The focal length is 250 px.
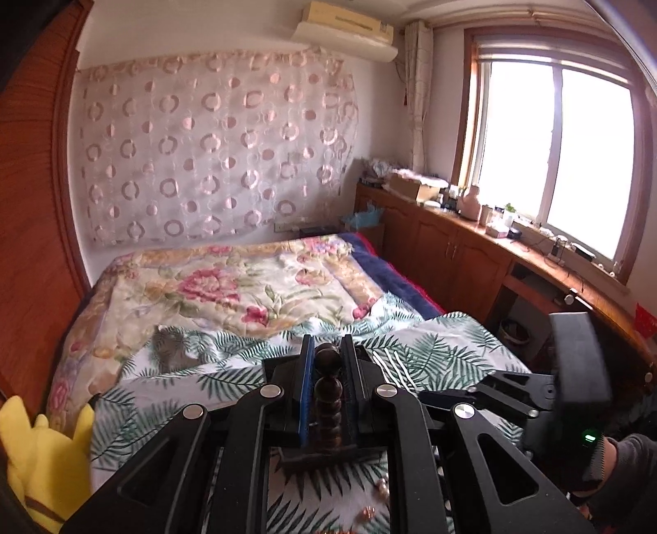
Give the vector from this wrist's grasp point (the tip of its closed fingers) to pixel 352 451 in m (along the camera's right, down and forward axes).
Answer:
(0.024, 0.131, 0.072)

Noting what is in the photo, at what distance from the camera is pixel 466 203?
149.6cm

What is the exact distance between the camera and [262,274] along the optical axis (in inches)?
44.33

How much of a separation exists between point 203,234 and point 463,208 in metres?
1.978

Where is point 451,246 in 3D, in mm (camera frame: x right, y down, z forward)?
(772, -208, 1446)

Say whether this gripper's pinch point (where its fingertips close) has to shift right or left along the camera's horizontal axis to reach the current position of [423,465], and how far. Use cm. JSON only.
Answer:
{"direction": "right", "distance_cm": 2.3}

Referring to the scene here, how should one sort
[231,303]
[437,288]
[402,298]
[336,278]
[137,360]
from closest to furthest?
1. [137,360]
2. [231,303]
3. [402,298]
4. [336,278]
5. [437,288]

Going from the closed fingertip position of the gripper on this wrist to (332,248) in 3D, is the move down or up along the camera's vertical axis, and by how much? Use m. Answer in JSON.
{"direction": "up", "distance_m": 0.210}

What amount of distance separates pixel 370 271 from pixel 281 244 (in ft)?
1.696

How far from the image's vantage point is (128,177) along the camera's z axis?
1.321 metres

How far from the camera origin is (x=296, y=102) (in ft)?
5.298

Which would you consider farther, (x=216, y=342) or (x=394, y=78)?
(x=394, y=78)

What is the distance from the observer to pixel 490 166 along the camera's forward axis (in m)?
1.526

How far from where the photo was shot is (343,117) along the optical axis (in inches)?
71.68

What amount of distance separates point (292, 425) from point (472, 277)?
1535mm

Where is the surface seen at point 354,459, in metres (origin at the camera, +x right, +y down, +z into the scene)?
(0.029, 0.201, 0.229)

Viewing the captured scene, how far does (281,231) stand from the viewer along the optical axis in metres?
2.146

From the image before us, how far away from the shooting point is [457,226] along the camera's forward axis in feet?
4.500

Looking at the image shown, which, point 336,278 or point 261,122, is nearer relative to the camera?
point 336,278

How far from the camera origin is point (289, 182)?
6.402 feet

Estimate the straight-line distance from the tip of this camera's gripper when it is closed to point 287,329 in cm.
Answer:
63.9

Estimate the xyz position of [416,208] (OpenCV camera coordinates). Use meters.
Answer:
(0.623, -0.505, 1.653)

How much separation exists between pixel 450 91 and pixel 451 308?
176.5 centimetres

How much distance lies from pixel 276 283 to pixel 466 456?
105.3 centimetres

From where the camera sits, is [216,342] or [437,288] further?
[437,288]

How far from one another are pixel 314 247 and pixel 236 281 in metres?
0.519

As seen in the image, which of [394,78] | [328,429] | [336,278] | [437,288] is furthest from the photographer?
[394,78]
